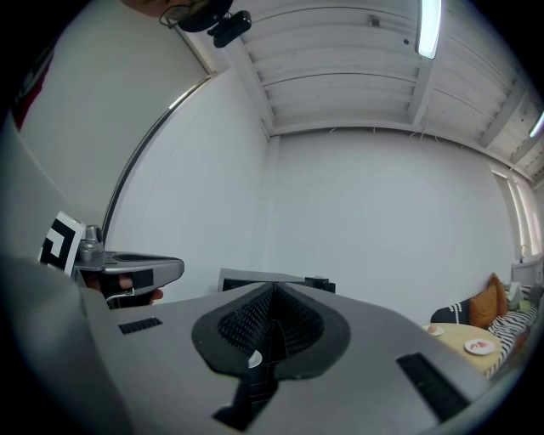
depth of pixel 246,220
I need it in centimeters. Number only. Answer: 121.9
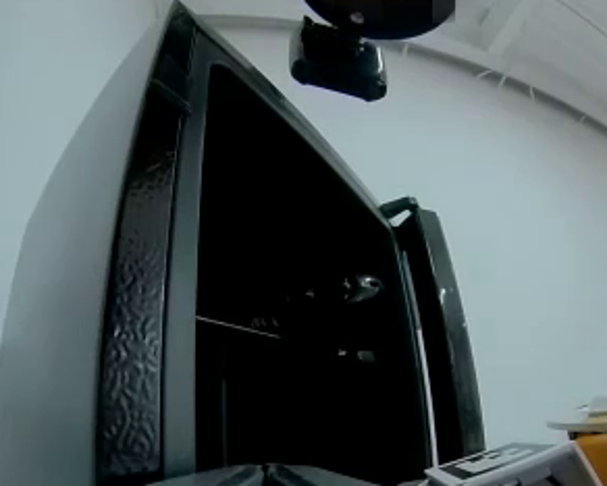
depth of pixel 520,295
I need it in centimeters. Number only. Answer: 125.9
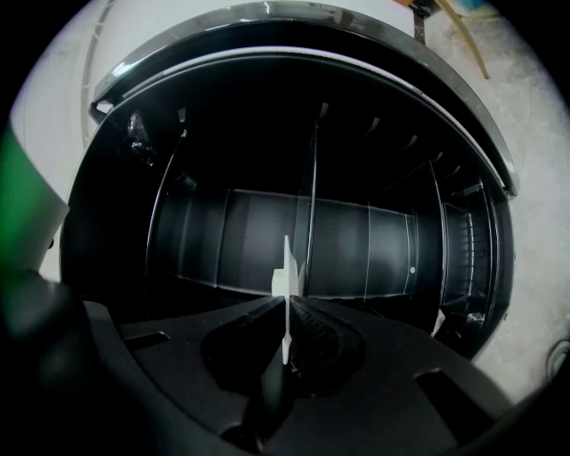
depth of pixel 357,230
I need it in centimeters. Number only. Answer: 40.6
